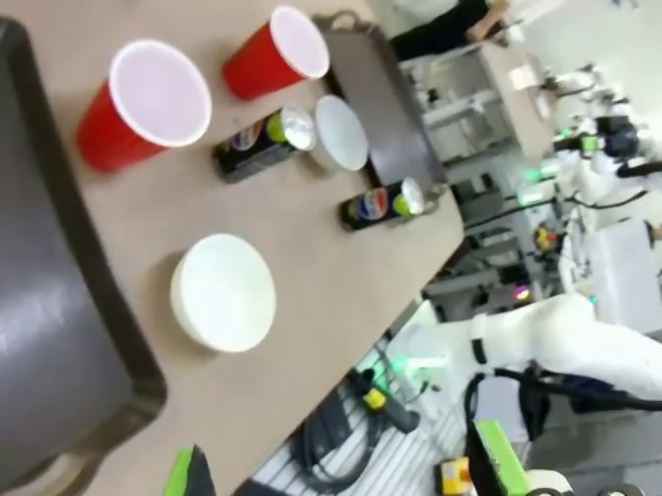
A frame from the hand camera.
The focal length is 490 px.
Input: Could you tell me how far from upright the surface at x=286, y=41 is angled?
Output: 88°
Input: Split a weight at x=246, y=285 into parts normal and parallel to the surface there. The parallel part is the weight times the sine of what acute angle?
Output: 5°
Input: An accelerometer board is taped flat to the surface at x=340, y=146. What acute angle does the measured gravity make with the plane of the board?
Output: 89°
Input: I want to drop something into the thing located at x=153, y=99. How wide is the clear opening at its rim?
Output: 8.8 cm
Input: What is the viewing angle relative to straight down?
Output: 54°
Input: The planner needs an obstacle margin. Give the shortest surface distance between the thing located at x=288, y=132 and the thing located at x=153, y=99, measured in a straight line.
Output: 8.0 cm
